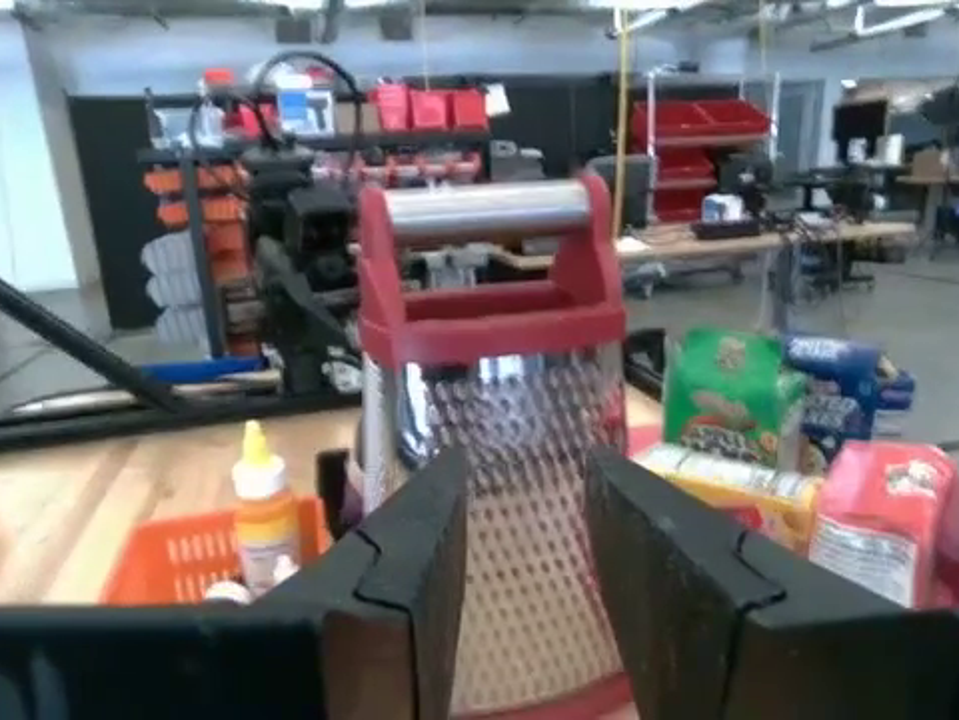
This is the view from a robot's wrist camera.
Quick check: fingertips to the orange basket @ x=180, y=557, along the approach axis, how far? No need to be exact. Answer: 0.23 m in the pointing direction.
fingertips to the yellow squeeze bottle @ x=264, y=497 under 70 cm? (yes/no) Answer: Yes.
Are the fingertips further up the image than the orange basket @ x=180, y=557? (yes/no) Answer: Yes.
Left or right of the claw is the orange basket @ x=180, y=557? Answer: My answer: left.
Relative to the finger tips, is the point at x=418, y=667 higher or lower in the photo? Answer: In the photo, the point at x=418, y=667 appears lower than the finger tips.
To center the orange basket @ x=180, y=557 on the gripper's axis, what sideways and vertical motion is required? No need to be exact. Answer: Shift 0.18 m left and 0.19 m down.
